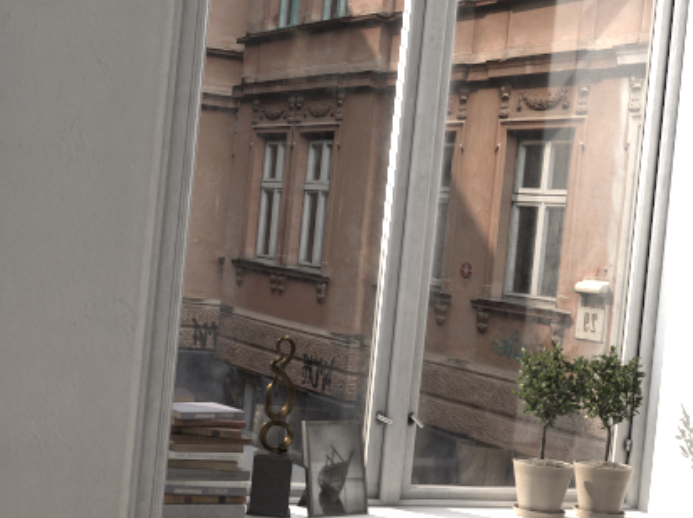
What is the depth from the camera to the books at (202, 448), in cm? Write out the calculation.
Edge pixels: (169, 445), (244, 447)
Real size across the view: about 20.0 cm
Size in the image = sqrt((244 - 169)^2 + (447 - 445)^2) = 75 px
Focal length: about 1490 px
Depth = focal length * real size / size in the image = 1490 * 20.0 / 75 = 397.3 cm
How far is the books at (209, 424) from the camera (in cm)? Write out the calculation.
Edge pixels: (171, 425), (248, 425)
Real size across the view: about 20.4 cm
Size in the image = 248 - 171 = 77 px
Depth = focal length * real size / size in the image = 1490 * 20.4 / 77 = 394.8 cm
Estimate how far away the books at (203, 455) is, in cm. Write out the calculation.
Edge pixels: (168, 454), (246, 457)
Real size across the view: about 20.8 cm
Size in the image = sqrt((246 - 168)^2 + (457 - 454)^2) = 78 px
Depth = focal length * real size / size in the image = 1490 * 20.8 / 78 = 397.3 cm
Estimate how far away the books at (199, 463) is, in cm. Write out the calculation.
Edge pixels: (167, 463), (238, 464)
Real size across the view: about 18.7 cm
Size in the image = sqrt((238 - 167)^2 + (464 - 463)^2) = 71 px
Depth = focal length * real size / size in the image = 1490 * 18.7 / 71 = 392.4 cm
